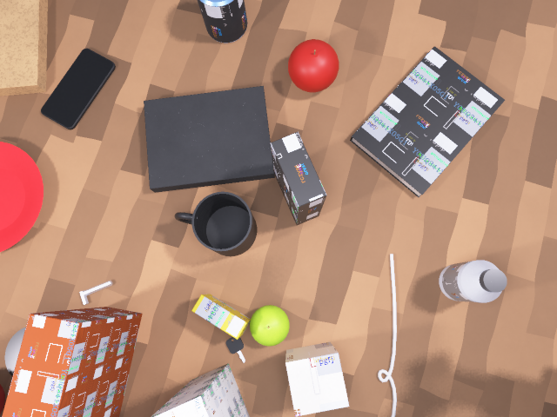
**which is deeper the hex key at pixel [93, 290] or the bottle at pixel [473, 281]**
The hex key is the more distant one.

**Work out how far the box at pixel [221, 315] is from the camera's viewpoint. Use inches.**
About 24.6 inches.

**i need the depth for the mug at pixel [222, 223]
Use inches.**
Roughly 28.3 inches from the viewpoint.

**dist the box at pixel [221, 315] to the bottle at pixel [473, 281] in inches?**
Roughly 13.7 inches in a straight line.

